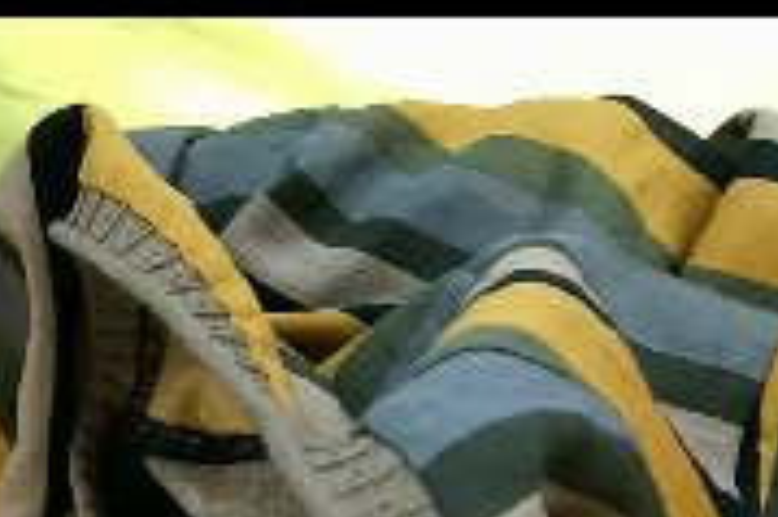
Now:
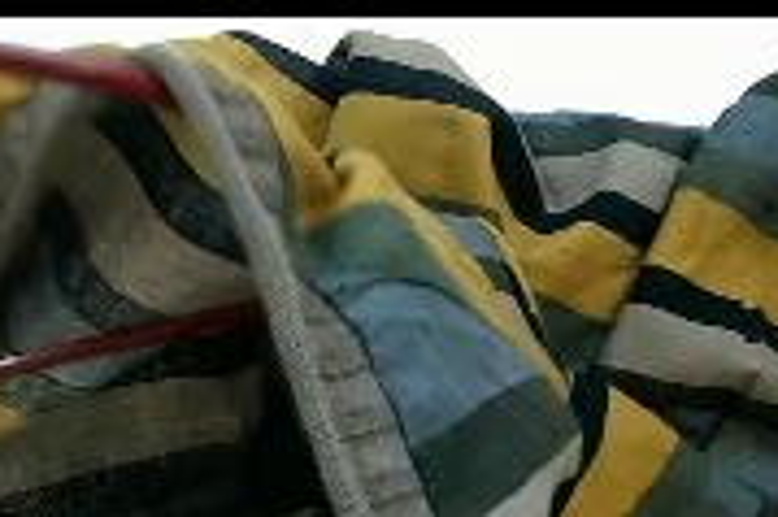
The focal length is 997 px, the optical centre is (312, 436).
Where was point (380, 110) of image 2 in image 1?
[770, 197]
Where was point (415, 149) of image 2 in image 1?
out of view
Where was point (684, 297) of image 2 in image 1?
out of view
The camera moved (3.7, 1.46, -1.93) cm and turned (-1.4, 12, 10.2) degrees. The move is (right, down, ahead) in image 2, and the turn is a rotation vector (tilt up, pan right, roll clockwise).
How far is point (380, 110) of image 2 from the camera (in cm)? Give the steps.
Same point in image 1: (770, 197)
Lens distortion: small
Without the rotation = (770, 197) rotated by (1.4, -12, -10.2) degrees = (492, 132)
Parallax in x = 492 - 380 = 112 px
Pixels from centre = 492 - 312 = 180 px
Depth = (focal length × move right - pixels from centre × move ahead) / parallax = (997 × 3.7 - 180 × (-1.93)) / 112 = (3688.9 - (-347.4)) / 112 = 4036.3 / 112 = 36.0 cm
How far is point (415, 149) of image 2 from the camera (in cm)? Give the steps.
Same point in image 1: out of view, so can't triangulate
Depth ≈ 36.3 cm
